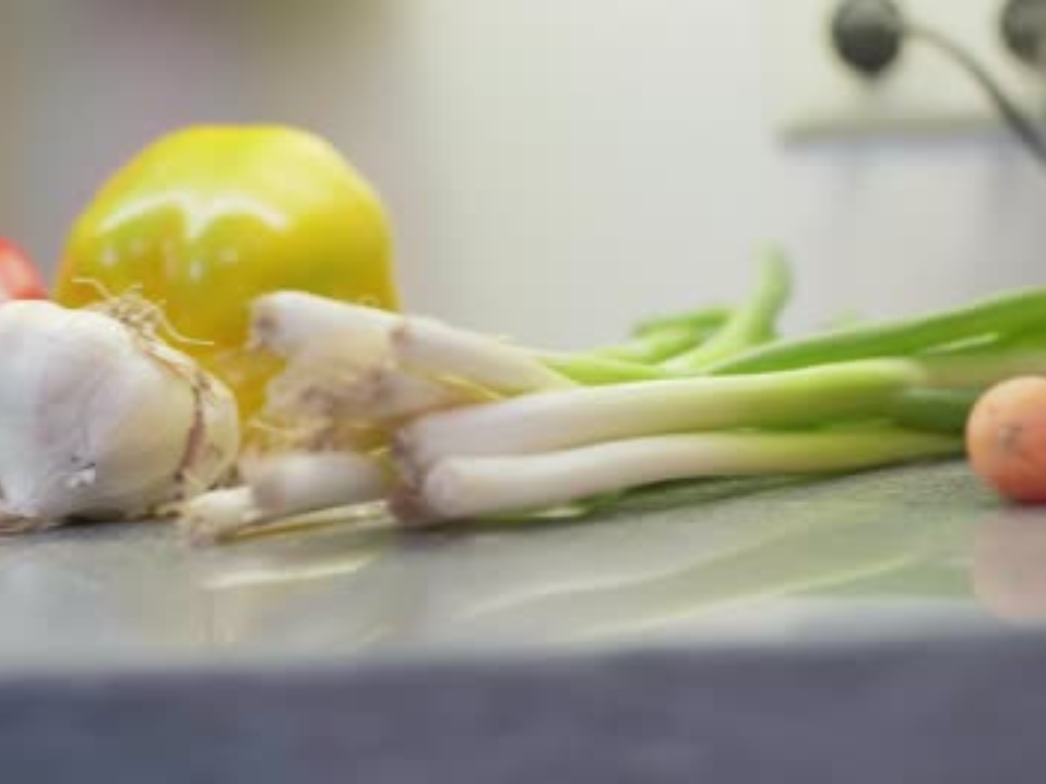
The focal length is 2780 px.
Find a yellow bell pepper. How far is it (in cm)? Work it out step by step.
Location: (230, 239)
Edges: (66, 253), (387, 224)
Span in pixels = √((387 − 66)² + (253 − 224)²) = 322 px
Physical span ≈ 7.7 cm
Depth = focal length × physical span / span in pixels = 2780 × 7.7 / 322 = 66.5 cm
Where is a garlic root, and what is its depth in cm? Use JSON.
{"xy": [84, 417], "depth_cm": 55.6}
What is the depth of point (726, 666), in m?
0.376
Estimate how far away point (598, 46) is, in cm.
88.8
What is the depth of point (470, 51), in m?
0.892
